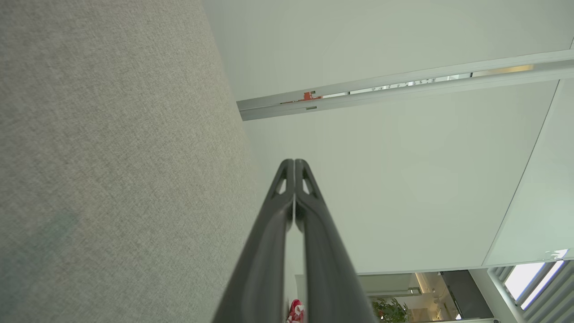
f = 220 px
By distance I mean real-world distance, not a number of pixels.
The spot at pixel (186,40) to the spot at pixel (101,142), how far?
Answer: The distance is about 6.9 inches.
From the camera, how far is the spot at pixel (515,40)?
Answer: Roughly 22.0 inches.
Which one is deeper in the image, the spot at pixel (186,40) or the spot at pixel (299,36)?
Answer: The farther one is the spot at pixel (299,36).
